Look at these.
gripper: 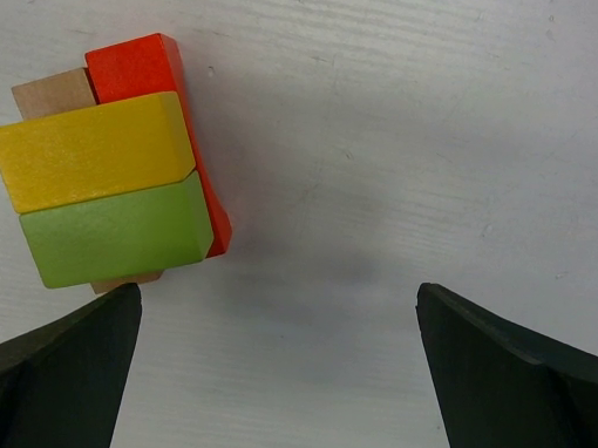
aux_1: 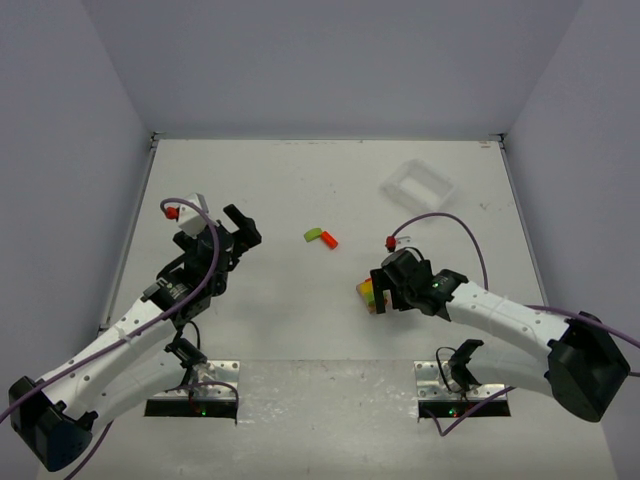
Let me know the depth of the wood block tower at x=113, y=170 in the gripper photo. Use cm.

12.6 cm or so.

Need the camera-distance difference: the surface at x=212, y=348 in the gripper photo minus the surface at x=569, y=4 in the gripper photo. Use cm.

by 3.5 cm

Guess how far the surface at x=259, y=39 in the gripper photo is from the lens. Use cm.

Maybe 16.1 cm.

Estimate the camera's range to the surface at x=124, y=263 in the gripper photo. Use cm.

It's about 13.3 cm away.

